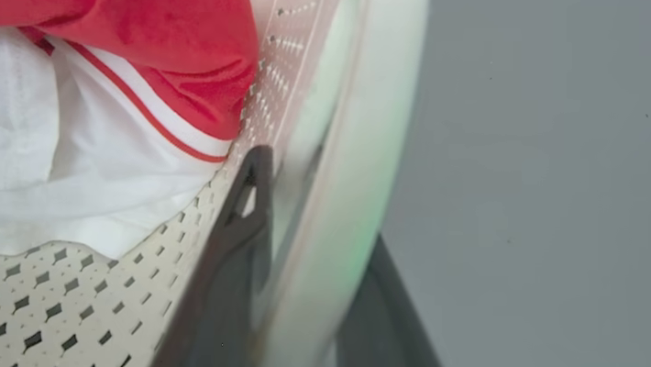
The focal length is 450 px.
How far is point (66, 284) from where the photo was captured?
0.19 meters

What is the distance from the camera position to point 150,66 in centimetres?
16.8

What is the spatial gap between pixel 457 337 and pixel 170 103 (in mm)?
380

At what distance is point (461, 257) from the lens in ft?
1.47

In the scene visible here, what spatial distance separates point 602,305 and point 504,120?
0.21 meters

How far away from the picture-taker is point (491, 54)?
42.3cm

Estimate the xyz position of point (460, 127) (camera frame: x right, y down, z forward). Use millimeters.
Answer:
(124, -52, 427)

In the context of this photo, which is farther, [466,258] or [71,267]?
[466,258]

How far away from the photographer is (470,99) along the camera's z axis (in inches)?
16.76

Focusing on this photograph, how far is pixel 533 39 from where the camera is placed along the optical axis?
1.396ft

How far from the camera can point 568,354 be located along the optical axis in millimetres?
478

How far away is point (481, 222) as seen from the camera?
1.455 feet

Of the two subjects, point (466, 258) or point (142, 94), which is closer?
point (142, 94)

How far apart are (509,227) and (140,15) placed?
39.0cm

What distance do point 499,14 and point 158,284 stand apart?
382 millimetres

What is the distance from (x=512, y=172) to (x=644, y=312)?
19.9cm

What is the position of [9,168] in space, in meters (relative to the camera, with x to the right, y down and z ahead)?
(-0.129, -0.006, 0.172)

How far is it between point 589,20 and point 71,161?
45.8 cm

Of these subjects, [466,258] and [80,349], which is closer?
[80,349]

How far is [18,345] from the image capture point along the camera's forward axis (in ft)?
0.54

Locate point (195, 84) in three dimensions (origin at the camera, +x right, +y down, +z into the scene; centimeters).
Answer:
(-5.5, -4.2, 18.3)
